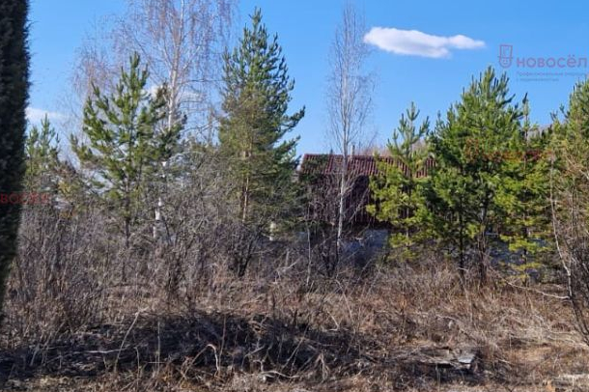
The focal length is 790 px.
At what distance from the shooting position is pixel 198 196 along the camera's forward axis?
17.8 m

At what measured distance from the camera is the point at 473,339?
45.1 ft

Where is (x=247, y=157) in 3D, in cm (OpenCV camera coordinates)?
(-142, -128, 2633)

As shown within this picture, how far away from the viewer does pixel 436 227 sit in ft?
78.6

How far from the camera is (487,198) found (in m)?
23.4

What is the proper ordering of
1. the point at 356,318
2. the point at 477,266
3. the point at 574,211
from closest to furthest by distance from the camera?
the point at 574,211
the point at 356,318
the point at 477,266

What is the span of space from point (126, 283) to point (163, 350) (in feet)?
6.75

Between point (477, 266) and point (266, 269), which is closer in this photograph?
point (266, 269)

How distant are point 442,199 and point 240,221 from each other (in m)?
7.47

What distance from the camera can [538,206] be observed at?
21523mm

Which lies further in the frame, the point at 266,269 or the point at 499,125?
the point at 499,125

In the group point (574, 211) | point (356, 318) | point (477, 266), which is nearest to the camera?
point (574, 211)

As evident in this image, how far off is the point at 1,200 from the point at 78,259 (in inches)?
219

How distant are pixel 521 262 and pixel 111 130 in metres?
12.3

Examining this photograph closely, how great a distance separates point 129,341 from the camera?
41.0ft

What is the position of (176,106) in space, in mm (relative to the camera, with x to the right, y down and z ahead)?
(-3731, -2965, 26625)

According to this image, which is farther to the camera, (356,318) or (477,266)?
(477,266)

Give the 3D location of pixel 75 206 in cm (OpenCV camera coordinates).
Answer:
(-452, 15, 1795)

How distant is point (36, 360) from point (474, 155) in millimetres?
14698

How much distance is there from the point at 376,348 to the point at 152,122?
12.2 m

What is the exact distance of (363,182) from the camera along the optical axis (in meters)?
35.5

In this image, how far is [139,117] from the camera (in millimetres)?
22809

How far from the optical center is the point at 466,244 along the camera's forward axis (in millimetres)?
24011
